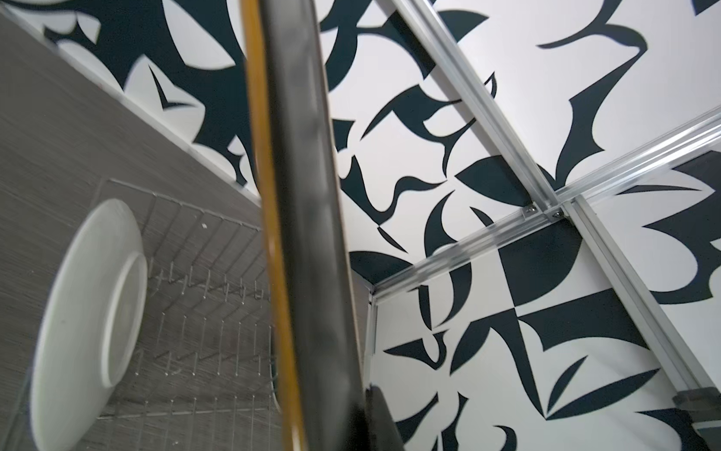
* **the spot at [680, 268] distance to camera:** 39.2 cm
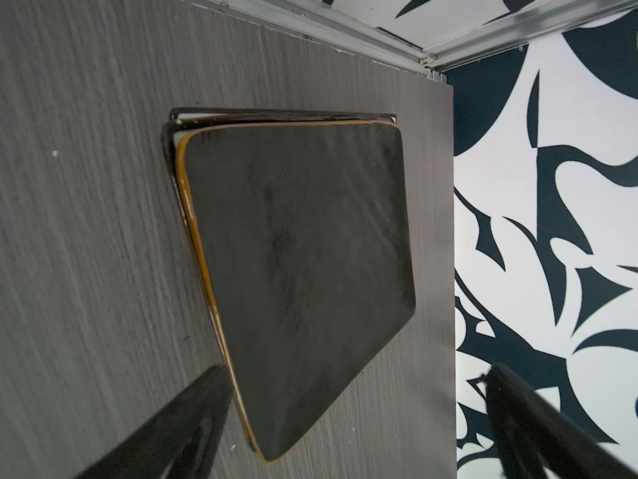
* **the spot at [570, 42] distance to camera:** 31.1 cm
